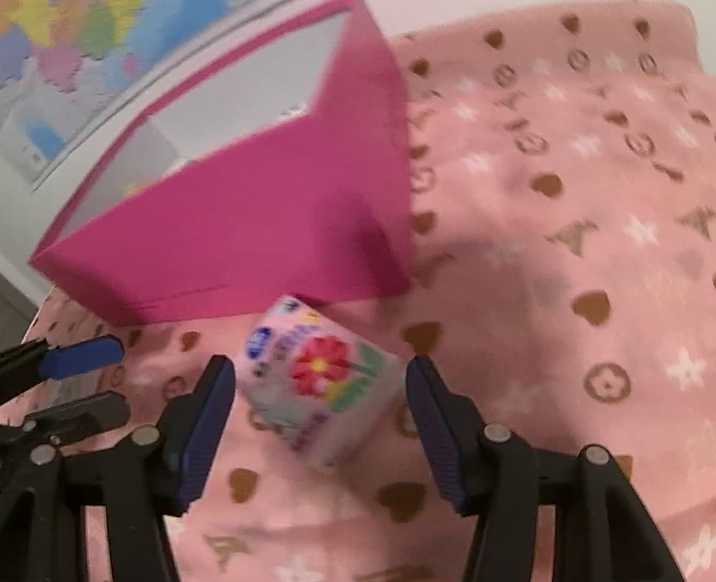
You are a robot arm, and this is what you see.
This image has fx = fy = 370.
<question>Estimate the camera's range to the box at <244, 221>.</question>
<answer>15.0 cm</answer>
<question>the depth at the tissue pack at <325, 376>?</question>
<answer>14.0 cm</answer>
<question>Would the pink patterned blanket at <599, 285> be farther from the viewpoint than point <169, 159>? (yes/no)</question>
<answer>no</answer>
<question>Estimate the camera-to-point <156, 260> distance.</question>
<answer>18.1 cm</answer>
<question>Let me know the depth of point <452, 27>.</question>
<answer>26.0 cm</answer>
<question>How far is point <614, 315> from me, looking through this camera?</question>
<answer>12.8 cm</answer>
